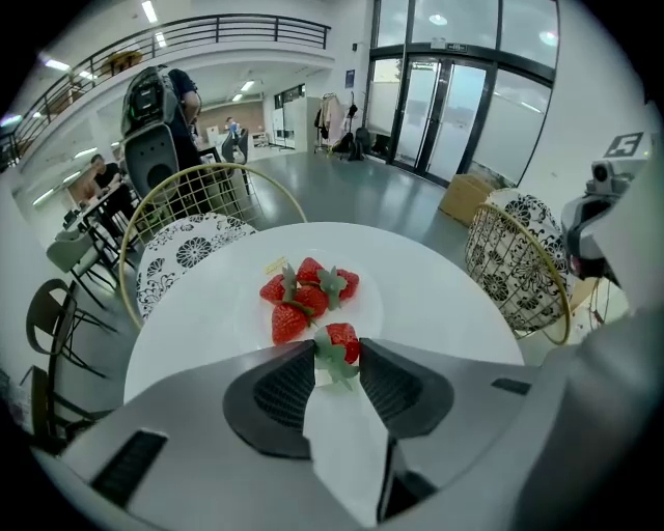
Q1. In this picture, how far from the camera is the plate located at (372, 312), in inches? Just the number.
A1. 6.0

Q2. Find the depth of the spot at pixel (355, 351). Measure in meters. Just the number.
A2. 0.111

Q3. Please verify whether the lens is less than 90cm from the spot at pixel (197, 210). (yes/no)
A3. yes

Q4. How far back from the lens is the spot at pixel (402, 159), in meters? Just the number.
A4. 2.802

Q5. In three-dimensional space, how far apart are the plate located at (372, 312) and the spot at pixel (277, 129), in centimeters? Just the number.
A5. 594.9

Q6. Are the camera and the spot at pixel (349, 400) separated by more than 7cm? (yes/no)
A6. yes

